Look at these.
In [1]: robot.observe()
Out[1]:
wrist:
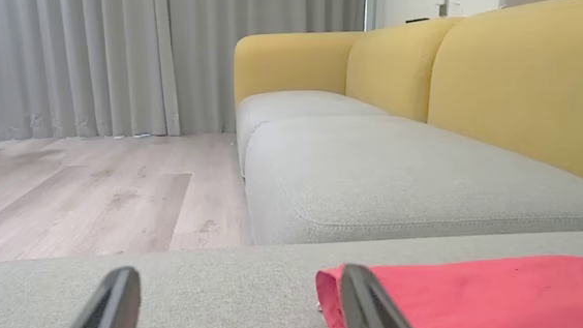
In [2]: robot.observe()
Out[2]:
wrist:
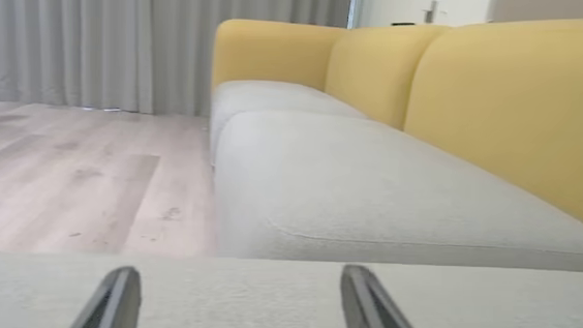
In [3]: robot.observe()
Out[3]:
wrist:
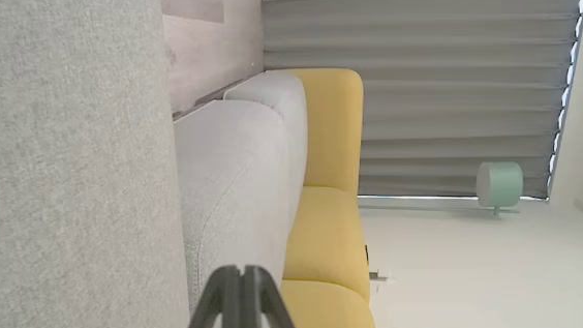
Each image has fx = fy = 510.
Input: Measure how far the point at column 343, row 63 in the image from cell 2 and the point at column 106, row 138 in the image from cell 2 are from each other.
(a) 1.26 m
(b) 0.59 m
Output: (a)
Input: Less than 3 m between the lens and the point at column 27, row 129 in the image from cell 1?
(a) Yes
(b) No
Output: (b)
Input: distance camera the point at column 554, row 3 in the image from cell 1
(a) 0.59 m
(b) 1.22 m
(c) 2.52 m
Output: (b)
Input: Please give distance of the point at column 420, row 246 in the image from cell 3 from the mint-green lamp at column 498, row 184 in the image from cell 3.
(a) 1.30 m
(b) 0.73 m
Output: (b)
